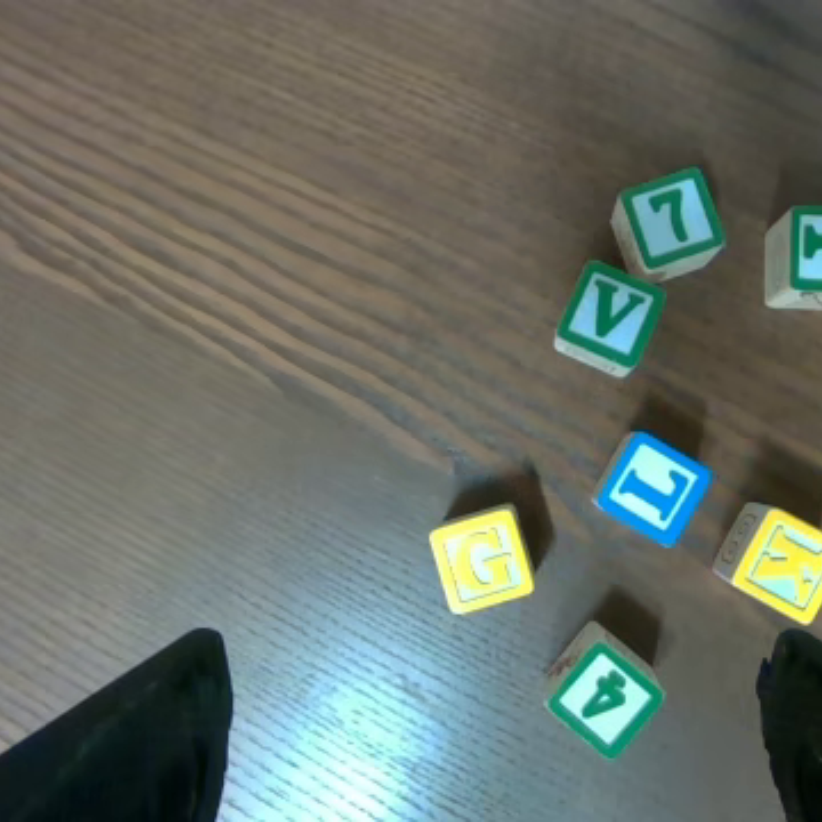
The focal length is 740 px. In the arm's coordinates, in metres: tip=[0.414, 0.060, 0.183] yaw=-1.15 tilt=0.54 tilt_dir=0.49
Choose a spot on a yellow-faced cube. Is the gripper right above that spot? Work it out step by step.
Yellow-faced cube: pixel (480, 558)
Spot straight below the gripper: (502, 550)
Error right in the picture ≈ -0.008 m
Error up in the picture ≈ -0.003 m
Picture right, in the arm's axes = (cos(yaw), sin(yaw)) = (cos(-1.15), sin(-1.15)) = (0.408, -0.913)
Picture up, in the arm's axes = (-sin(yaw), cos(yaw)) = (0.913, 0.408)
Move = error right × picture right + error up × picture up = -0.008 × (0.408, -0.913) + (-0.003) × (0.913, 0.408) = (-0.006, 0.006) m
Target = tip + move = (0.414, 0.060) + (-0.006, 0.006) = (0.408, 0.066) m
Length of the move = √((-0.006)² + 0.006²) = 0.008 m
Lined up (within 0.02 m)? 0.008 < 0.02, so yes
